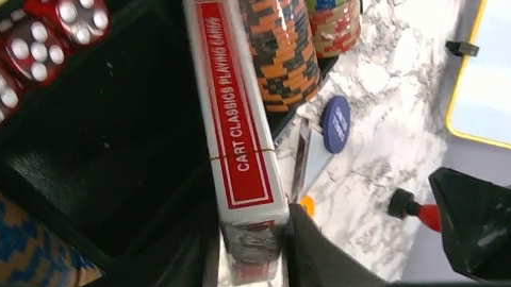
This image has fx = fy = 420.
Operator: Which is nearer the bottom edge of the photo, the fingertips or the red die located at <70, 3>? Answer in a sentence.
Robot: The fingertips are closer to the bottom edge than the red die located at <70, 3>.
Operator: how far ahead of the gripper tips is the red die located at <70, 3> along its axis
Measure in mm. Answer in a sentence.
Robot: Measured along the approach axis, the fingertips are short of the red die located at <70, 3> by 31 mm.
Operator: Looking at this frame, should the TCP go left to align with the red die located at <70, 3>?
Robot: Yes
